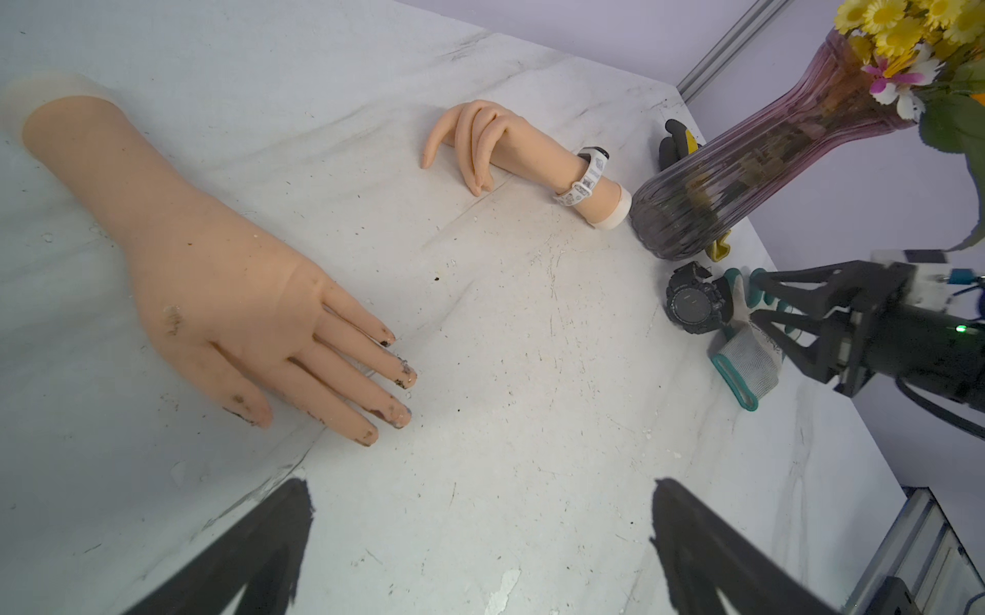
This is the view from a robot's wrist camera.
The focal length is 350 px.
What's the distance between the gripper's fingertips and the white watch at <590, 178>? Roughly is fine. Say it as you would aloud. Thirty centimetres
